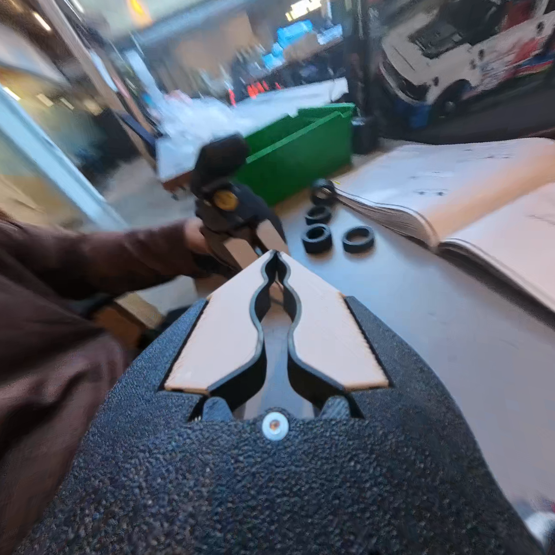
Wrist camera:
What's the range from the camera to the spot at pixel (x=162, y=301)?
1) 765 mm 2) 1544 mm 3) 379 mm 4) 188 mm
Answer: 2) 1544 mm
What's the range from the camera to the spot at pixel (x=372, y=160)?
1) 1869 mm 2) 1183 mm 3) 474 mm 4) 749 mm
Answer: 3) 474 mm
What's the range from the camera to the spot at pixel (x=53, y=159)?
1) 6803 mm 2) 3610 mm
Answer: 2) 3610 mm
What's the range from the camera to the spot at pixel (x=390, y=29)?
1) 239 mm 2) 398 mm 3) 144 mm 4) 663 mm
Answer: 2) 398 mm
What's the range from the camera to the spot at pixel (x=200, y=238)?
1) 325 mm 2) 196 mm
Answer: 1) 325 mm
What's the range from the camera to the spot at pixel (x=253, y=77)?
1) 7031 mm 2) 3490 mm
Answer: 2) 3490 mm
